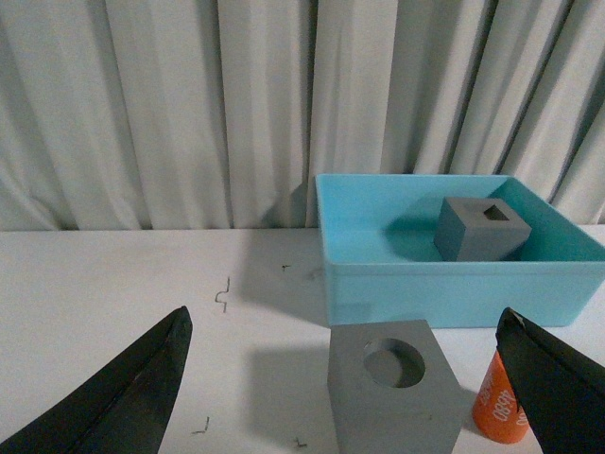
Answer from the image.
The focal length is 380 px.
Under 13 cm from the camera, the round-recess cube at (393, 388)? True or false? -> False
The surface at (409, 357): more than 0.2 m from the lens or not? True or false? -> True
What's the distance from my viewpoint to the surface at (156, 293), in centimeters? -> Close to 49.8 cm.
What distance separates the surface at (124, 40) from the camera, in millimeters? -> Depth: 458 mm.
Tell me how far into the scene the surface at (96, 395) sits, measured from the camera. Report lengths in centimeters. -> 6.8 cm or so.
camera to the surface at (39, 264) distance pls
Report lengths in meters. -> Its depth is about 0.550 m.
